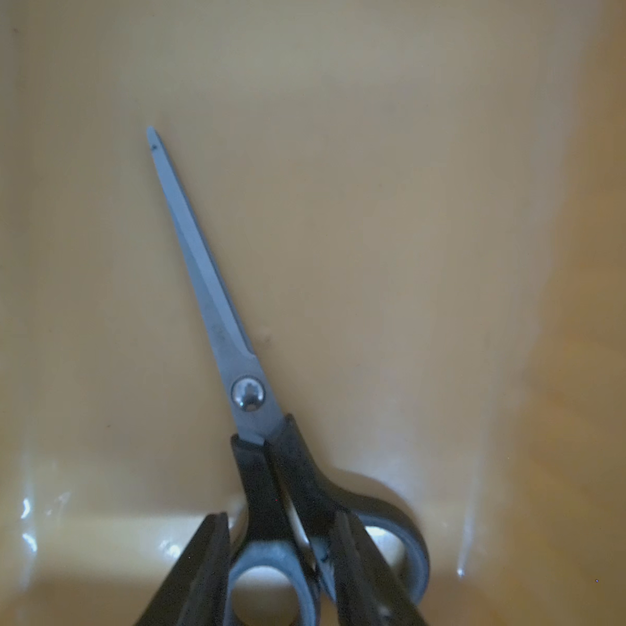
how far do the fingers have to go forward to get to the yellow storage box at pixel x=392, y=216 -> 2.7 centimetres.
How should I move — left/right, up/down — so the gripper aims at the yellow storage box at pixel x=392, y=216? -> Right by 2.7 centimetres and up by 7.1 centimetres.
